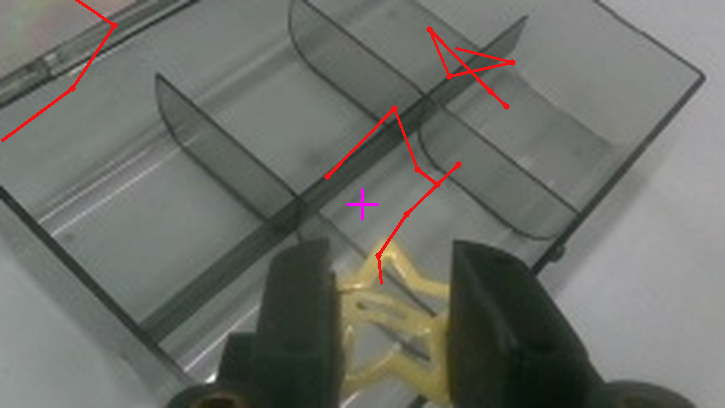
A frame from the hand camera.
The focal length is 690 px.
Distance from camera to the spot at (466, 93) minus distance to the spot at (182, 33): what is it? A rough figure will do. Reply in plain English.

The spot at (466, 93) is 0.05 metres farther back.

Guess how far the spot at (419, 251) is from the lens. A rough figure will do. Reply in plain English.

The depth is 0.22 metres.

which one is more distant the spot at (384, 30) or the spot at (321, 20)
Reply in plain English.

Farther: the spot at (384, 30)

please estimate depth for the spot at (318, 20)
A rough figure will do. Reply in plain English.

Approximately 0.23 metres.

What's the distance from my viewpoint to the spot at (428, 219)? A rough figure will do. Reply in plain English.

0.22 metres.

